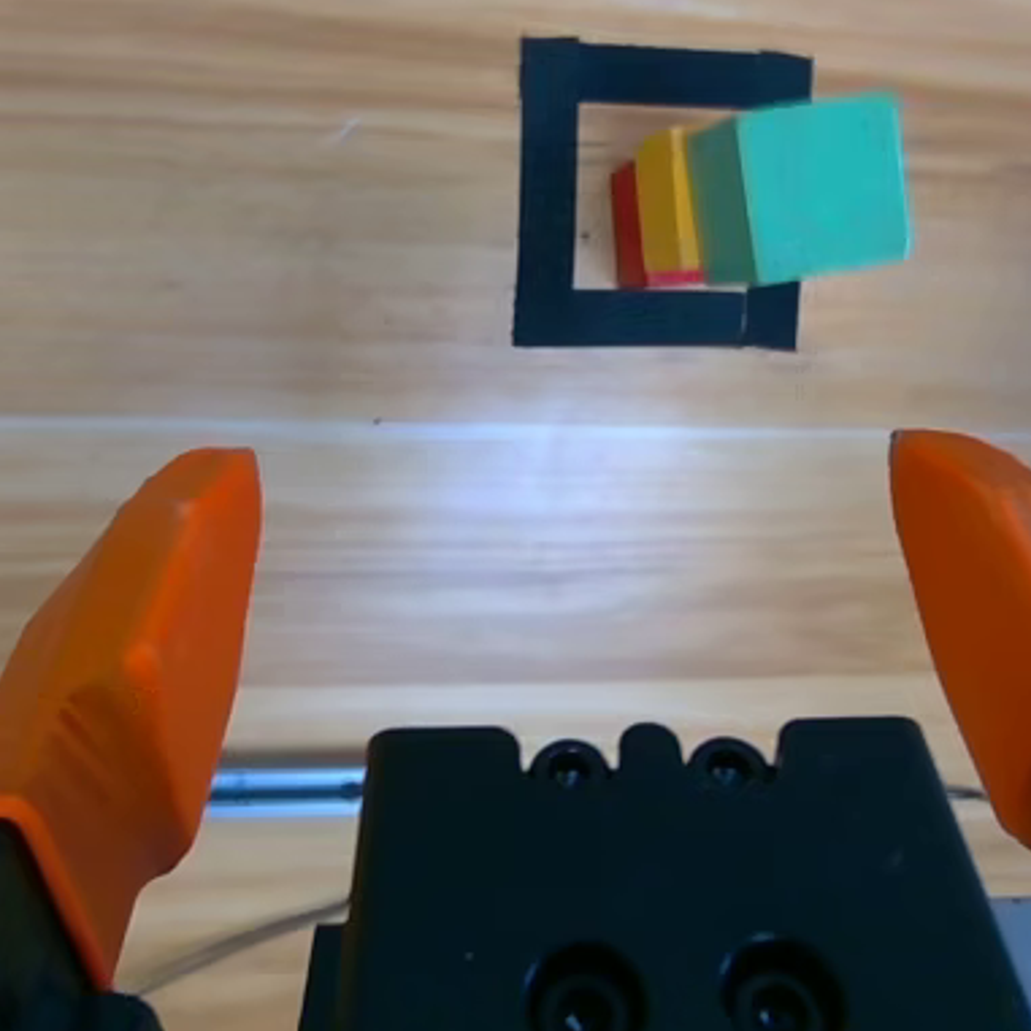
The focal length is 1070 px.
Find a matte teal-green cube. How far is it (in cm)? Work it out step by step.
Location: (823, 166)
Opposite edges: (815, 103), (832, 270)
Size in pixels = sqrt((832 - 815)**2 + (270 - 103)**2) = 168 px
Physical size ~ 3.9 cm
Depth = focal length * physical size / size in pixels = 1070 * 3.9 / 168 = 24.8 cm
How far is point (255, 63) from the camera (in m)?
0.343
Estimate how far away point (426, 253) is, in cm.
35.6
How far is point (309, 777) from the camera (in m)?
0.365
